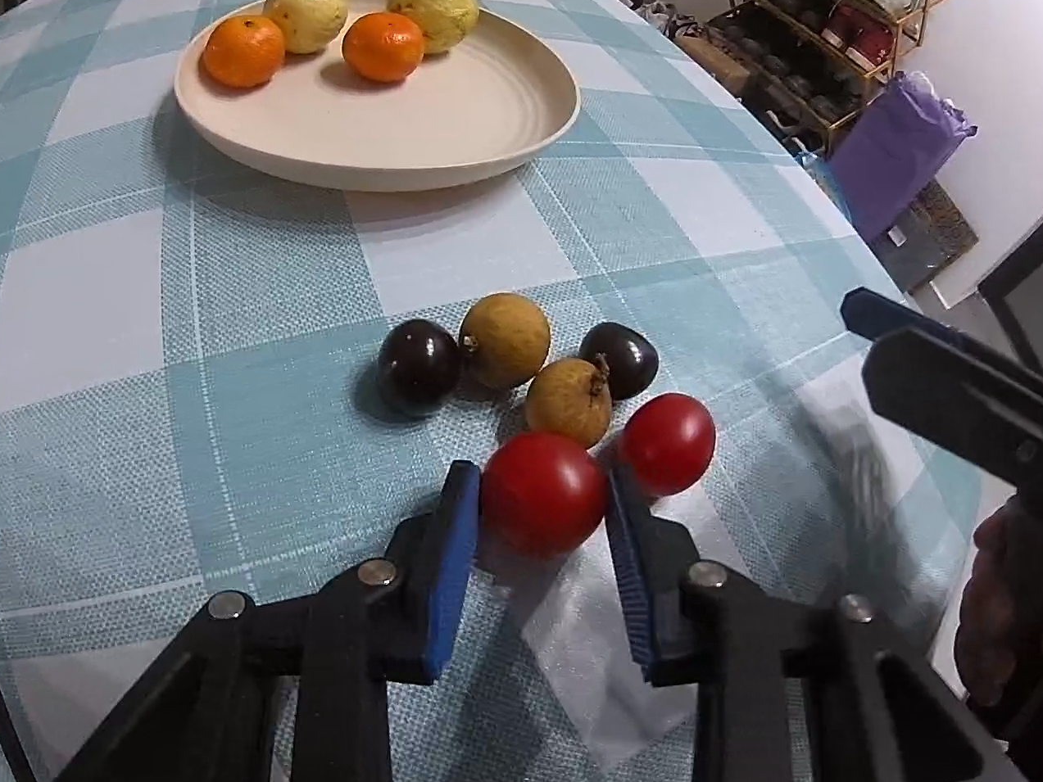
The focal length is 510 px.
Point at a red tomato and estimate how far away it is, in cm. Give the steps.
Location: (545, 490)
Edge pixels: (499, 449), (587, 537)
Apparent span = sqrt((587 - 499)^2 + (537 - 449)^2) = 124 px
Physical span ≈ 3.0 cm
Distance from the camera = focal length * physical span / apparent span = 510 * 3.0 / 124 = 12.3 cm
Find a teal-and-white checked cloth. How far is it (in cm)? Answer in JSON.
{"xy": [144, 331], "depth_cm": 12.1}
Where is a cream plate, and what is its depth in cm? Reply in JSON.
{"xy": [481, 109], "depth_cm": 23.2}
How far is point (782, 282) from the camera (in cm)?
24.5
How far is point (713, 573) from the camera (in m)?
0.078
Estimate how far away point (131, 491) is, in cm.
9.7
